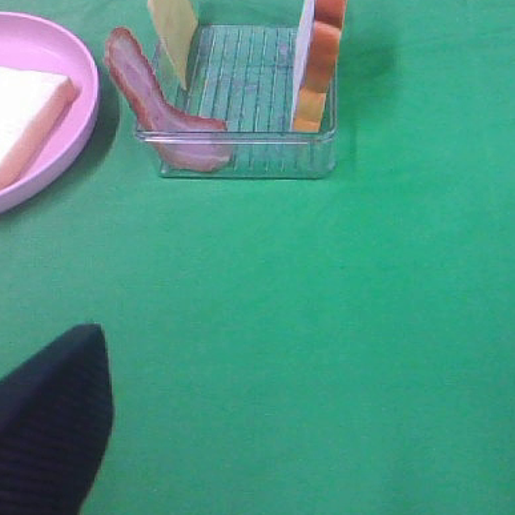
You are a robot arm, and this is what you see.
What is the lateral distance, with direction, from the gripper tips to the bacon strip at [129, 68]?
113 mm to the left.
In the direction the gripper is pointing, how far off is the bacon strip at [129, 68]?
327 mm.
